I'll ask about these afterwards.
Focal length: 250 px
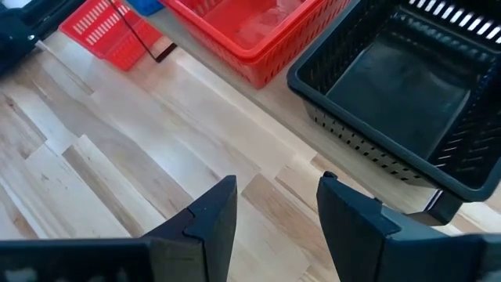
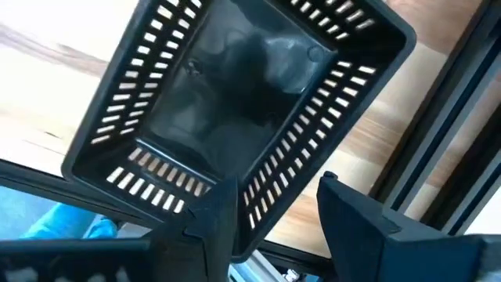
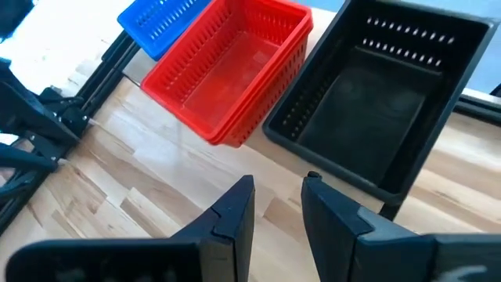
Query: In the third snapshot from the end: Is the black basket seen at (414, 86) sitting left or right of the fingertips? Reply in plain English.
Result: To center on the black basket seen at (414, 86), the arm must translate right.
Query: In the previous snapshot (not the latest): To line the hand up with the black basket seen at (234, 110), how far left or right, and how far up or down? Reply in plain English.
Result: The horizontal and vertical correction to target the black basket seen at (234, 110) is 2.5 centimeters left and 1.4 centimeters up.
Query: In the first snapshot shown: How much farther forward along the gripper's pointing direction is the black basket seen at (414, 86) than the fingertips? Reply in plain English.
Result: The approach-axis offset between the TCP and the black basket seen at (414, 86) is 9.7 centimeters.
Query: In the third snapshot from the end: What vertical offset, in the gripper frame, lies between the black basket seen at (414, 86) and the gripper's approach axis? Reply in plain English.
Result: In the end effector frame, the vertical misalignment between the approach axis and the black basket seen at (414, 86) is 2.8 centimeters up.
